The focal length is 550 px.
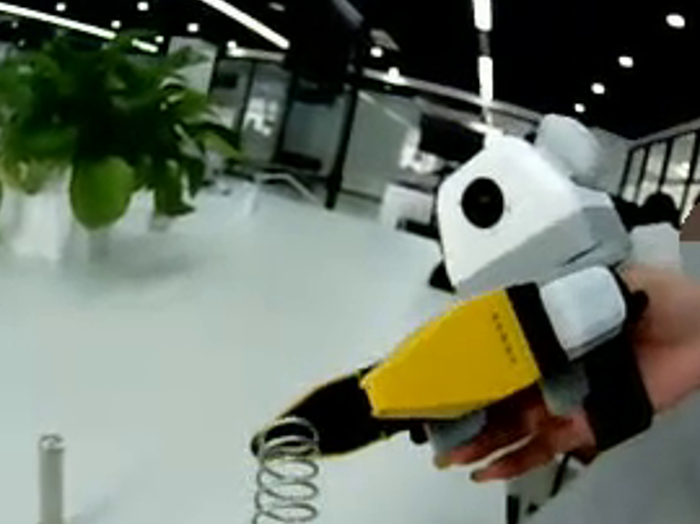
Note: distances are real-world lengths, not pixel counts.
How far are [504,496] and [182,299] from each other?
1.352ft

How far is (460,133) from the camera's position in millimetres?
5778

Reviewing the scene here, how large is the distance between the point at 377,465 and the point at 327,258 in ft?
2.33

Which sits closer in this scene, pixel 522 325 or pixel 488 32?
pixel 522 325

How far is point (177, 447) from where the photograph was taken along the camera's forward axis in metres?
0.33

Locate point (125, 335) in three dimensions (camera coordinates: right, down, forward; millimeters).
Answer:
(-204, 65, 469)

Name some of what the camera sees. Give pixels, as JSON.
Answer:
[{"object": "thin silver coil spring", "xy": [286, 499]}]

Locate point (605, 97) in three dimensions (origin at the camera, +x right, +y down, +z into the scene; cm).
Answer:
(296.6, -193.4, 565.1)

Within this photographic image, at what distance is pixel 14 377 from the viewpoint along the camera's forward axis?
33.9cm

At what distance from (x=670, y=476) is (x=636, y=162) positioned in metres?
6.27

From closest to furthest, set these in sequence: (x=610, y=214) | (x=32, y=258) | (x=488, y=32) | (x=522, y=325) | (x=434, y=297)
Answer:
1. (x=522, y=325)
2. (x=610, y=214)
3. (x=32, y=258)
4. (x=434, y=297)
5. (x=488, y=32)

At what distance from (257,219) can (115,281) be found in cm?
71.7

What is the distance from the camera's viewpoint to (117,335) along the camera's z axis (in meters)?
0.46

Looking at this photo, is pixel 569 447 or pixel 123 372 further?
pixel 123 372

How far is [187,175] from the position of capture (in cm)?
71.3

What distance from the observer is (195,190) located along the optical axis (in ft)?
2.41

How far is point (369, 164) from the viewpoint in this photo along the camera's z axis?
6.07 metres

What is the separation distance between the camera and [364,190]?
6.10 meters
